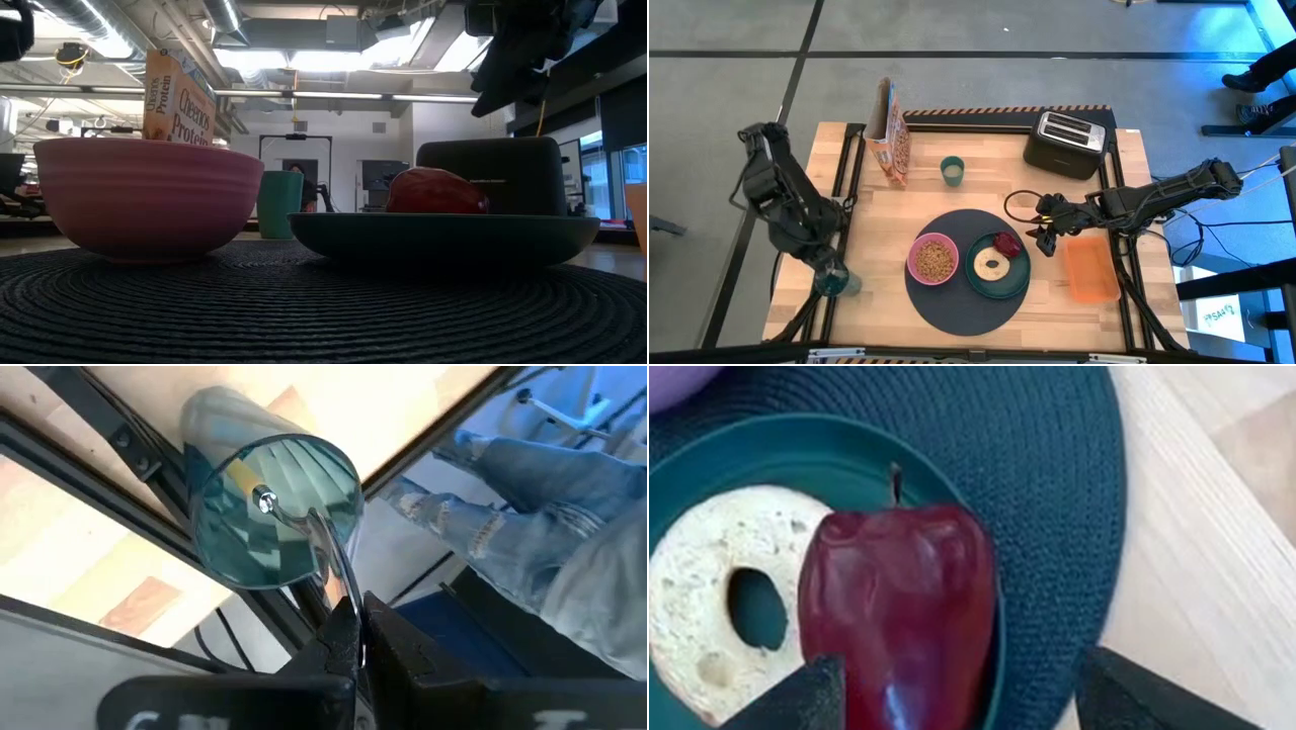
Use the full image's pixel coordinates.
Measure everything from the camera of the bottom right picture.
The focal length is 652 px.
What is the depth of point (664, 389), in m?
0.300
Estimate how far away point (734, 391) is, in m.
0.339
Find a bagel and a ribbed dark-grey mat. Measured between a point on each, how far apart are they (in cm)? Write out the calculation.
Bagel: pixel (718, 599), depth ≈ 27.7 cm
Ribbed dark-grey mat: pixel (995, 399), depth ≈ 29.1 cm
Difference in the image plane ≈ 15.0 cm
Depth difference = 29.1 − 27.7 = 1.4 cm
Distance = √(difference in the image plane² + depth difference²) = √(15.0² + 1.4²) = 15.1 cm
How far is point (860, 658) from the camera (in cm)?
20.4
